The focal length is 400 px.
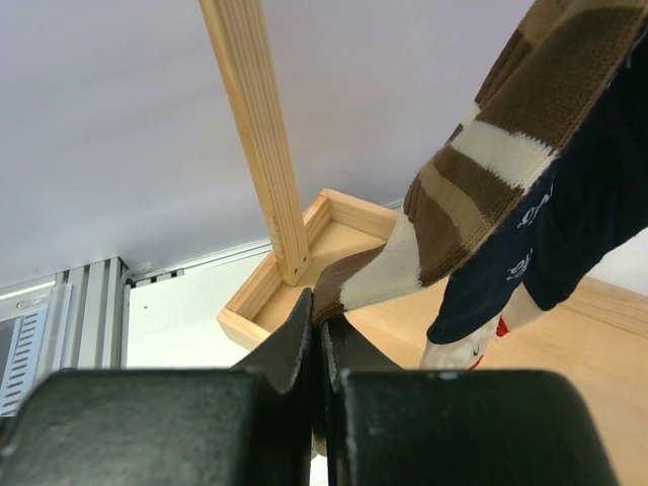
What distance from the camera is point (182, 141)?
0.480 metres

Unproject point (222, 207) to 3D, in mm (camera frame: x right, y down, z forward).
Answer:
(-144, -53, 571)

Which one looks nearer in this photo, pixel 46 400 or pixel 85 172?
pixel 46 400

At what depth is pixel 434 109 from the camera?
0.552 metres

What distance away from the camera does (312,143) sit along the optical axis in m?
0.536

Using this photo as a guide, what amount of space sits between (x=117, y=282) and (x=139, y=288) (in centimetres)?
4.3

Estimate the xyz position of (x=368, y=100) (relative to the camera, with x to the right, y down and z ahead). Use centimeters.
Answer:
(5.9, -18.6, 51.1)

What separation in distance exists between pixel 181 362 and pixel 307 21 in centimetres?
41.0

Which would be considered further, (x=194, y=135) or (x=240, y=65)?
(x=194, y=135)

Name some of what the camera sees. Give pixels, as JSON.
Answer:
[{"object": "navy sock", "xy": [547, 233]}]

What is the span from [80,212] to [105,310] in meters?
0.134

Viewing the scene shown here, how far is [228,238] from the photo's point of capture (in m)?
0.620

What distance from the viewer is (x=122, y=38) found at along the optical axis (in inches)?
15.06

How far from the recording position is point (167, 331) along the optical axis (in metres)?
0.495

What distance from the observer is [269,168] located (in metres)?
0.375

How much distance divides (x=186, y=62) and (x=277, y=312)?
300 millimetres

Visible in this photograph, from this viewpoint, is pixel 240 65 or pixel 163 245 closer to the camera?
pixel 240 65

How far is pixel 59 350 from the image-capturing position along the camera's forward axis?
1.599 feet
